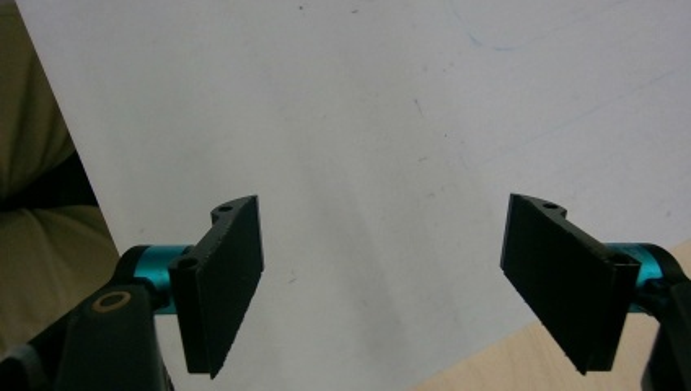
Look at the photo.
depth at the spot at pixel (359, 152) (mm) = 264
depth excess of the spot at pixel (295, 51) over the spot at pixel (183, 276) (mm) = 202
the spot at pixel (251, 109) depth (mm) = 261
